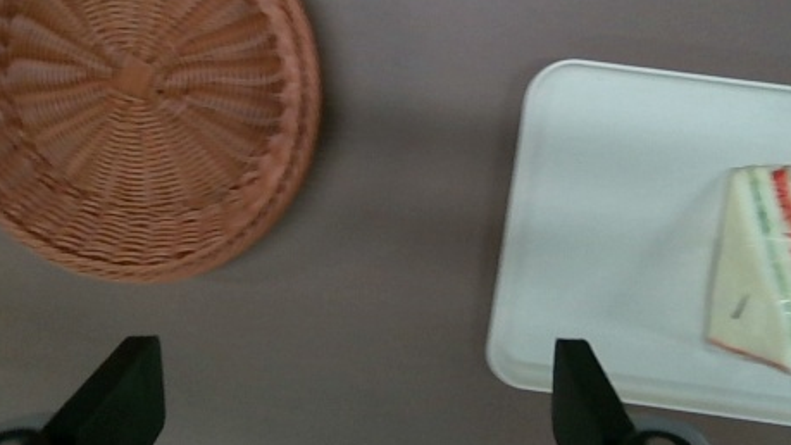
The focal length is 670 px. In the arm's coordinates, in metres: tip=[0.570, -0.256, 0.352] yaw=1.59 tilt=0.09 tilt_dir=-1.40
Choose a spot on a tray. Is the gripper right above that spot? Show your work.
Tray: pixel (628, 152)
Spot straight below the gripper: (434, 118)
Gap right in the picture ≈ 0.146 m
Gap up in the picture ≈ -0.026 m
Picture right, in the arm's axes = (cos(yaw), sin(yaw)) = (cos(1.59), sin(1.59)) = (-0.019, 1.000)
Picture up, in the arm's axes = (-sin(yaw), cos(yaw)) = (-1.000, -0.019)
Move = gap right × picture right + gap up × picture up = 0.146 × (-0.019, 1.000) + (-0.026) × (-1.000, -0.019) = (0.023, 0.146) m
Goal = tip + move = (0.570, -0.256) + (0.023, 0.146) = (0.593, -0.110) m
Length of the move = √(0.023² + 0.146²) = 0.148 m
Lined up (within 0.02 m)? 0.148 ≥ 0.02, so no
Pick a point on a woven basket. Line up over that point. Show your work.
Woven basket: pixel (119, 52)
Spot straight below the gripper: (434, 118)
Gap right in the picture ≈ -0.234 m
Gap up in the picture ≈ 0.053 m
Picture right, in the arm's axes = (cos(yaw), sin(yaw)) = (cos(1.59), sin(1.59)) = (-0.019, 1.000)
Picture up, in the arm's axes = (-sin(yaw), cos(yaw)) = (-1.000, -0.019)
Move = gap right × picture right + gap up × picture up = -0.234 × (-0.019, 1.000) + 0.053 × (-1.000, -0.019) = (-0.049, -0.235) m
Goal = tip + move = (0.570, -0.256) + (-0.049, -0.235) = (0.521, -0.491) m
Length of the move = √((-0.049)² + (-0.235)²) = 0.240 m
Lined up to begin with (within 0.02 m)? 0.240 ≥ 0.02, so no
